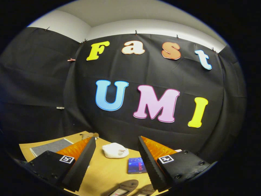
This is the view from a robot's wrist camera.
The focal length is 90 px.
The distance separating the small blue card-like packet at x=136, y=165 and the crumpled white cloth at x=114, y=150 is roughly 18.9 cm.
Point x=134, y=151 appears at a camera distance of 62.7 cm.
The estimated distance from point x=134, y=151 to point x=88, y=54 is 138.1 cm.
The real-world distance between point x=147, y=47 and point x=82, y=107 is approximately 104.2 cm.
